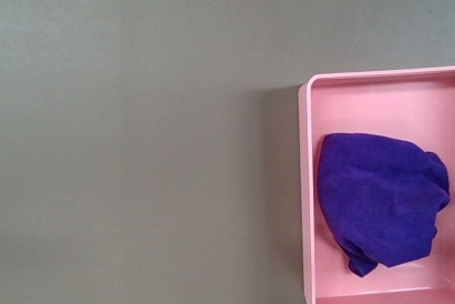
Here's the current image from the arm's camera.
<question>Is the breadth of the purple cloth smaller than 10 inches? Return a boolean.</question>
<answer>true</answer>
